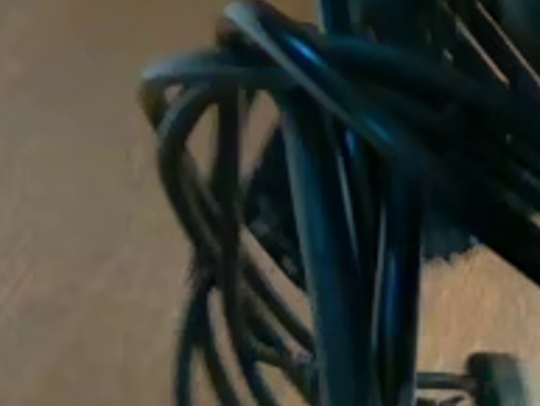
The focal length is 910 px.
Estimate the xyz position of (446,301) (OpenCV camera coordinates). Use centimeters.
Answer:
(7.8, 4.3, 39.8)

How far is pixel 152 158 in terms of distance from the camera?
19.24 inches

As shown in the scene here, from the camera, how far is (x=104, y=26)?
22.29 inches

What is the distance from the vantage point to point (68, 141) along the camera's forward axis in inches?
20.10

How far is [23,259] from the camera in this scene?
0.468 metres

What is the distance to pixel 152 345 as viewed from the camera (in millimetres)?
420

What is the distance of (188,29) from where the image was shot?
0.549 m

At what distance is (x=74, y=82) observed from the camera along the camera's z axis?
1.774 ft

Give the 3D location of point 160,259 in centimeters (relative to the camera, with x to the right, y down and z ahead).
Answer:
(-5.0, 2.6, 44.8)

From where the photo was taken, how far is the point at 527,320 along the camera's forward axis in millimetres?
384

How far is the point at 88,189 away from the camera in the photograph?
1.598 ft
